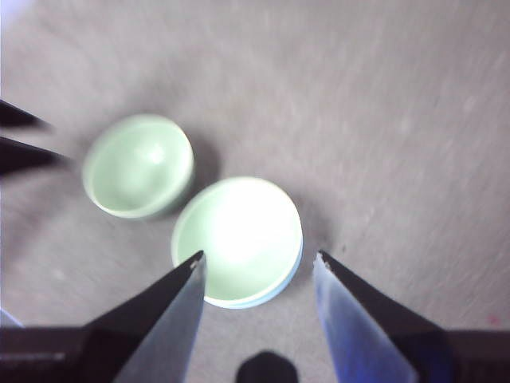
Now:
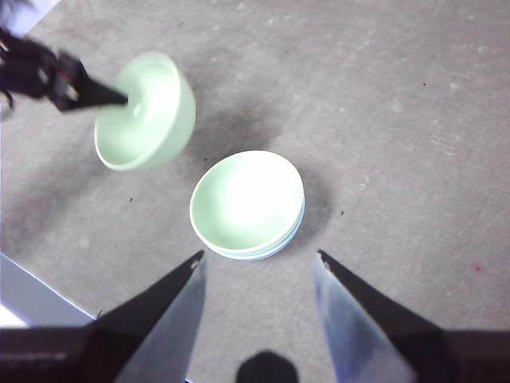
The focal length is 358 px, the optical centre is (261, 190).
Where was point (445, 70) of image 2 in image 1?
[460, 85]
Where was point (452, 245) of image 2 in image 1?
[465, 291]
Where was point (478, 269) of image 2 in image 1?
[494, 321]
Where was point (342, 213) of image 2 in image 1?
[343, 249]
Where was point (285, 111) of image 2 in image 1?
[282, 127]
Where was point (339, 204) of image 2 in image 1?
[341, 239]
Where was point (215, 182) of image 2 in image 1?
[202, 212]
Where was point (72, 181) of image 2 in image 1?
[47, 202]
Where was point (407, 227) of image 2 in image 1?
[416, 268]
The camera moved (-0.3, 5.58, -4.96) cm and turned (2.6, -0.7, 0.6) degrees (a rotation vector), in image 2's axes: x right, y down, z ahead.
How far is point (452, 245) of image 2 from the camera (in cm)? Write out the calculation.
Match in image 1: (465, 291)
Lens distortion: small
Corrected for the turn = (465, 291) rotated by (-2.6, 0.7, -0.6) degrees = (475, 307)
Parallax in y = 307 - 245 = 62 px
Pixels from centre = 307 - 190 = 117 px
Depth = (focal length * move down - pixels from centre * move ahead) / parallax = (358 * 5.58 - 117 * (-4.96)) / 62 = (1997.64 - (-580.32)) / 62 = 2577.96 / 62 = 41.6 cm
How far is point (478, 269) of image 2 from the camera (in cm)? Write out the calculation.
Match in image 1: (494, 321)
Lens distortion: small
Corrected for the turn = (494, 321) rotated by (-2.6, 0.7, -0.6) degrees = (506, 338)
Parallax in y = 338 - 269 = 69 px
Pixels from centre = 338 - 190 = 148 px
Depth = (focal length * move down - pixels from centre * move ahead) / parallax = (358 * 5.58 - 148 * (-4.96)) / 69 = (1997.64 - (-734.08)) / 69 = 2731.72 / 69 = 39.6 cm
